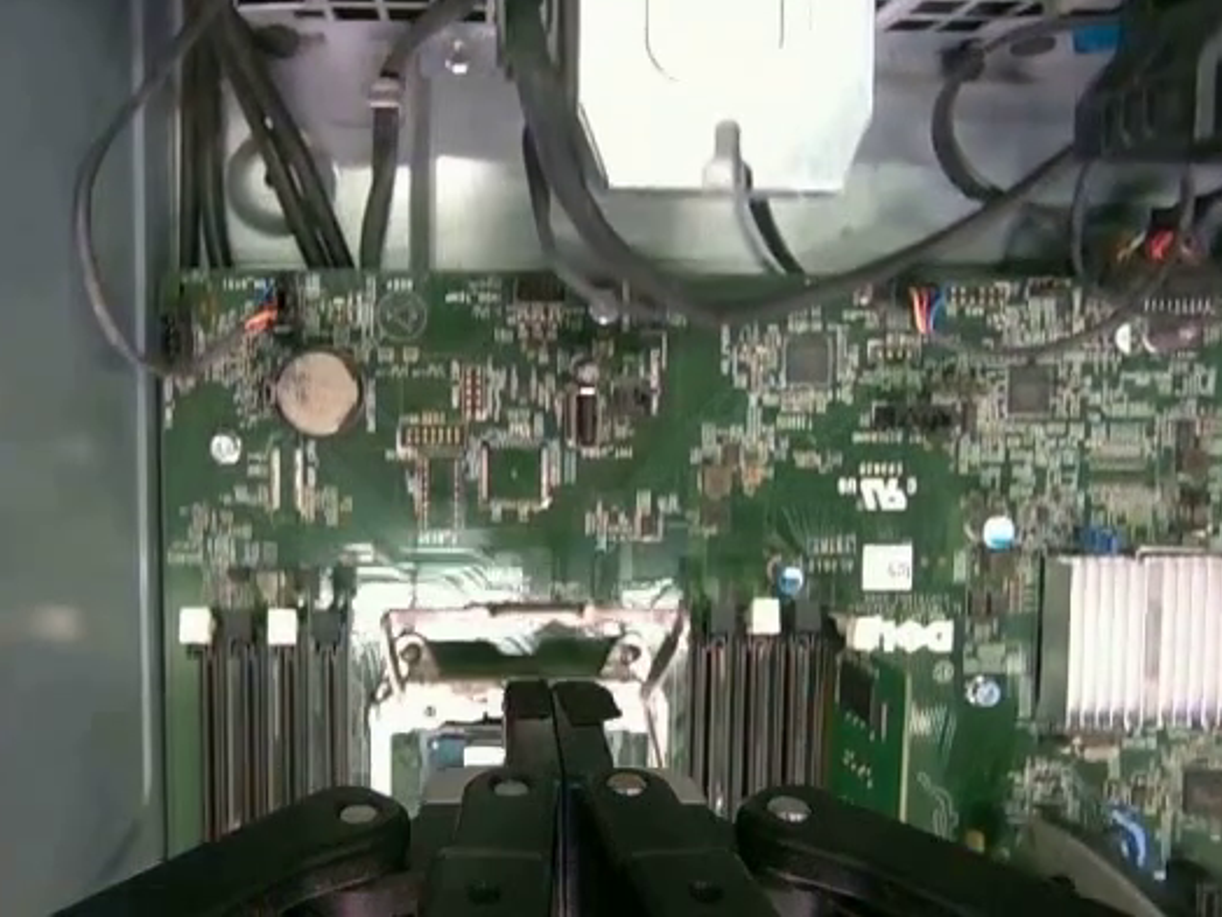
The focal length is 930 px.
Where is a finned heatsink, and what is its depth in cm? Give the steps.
Location: (1136, 631)
Edge pixels: (1139, 558), (1139, 726)
Size in pixels = 726 - 558 = 168 px
True size ≈ 4.3 cm
Distance = focal length · true size / size in pixels = 930 · 4.3 / 168 = 23.8 cm
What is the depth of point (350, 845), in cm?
10.1
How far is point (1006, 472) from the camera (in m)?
0.24
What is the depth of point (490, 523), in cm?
23.4
